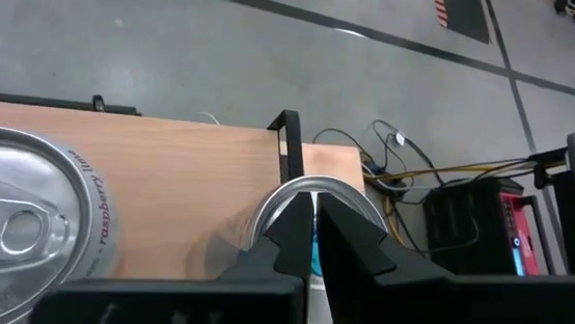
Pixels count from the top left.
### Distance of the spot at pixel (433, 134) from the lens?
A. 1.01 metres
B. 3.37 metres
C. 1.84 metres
C

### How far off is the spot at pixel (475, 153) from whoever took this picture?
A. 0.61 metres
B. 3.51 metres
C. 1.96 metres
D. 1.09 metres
C

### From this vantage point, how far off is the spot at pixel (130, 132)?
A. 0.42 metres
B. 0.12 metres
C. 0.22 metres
C

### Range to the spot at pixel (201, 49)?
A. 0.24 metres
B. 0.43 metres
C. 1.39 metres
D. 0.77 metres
C

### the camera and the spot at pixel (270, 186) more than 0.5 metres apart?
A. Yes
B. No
B

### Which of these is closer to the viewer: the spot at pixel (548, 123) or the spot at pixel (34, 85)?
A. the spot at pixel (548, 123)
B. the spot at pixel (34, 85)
B

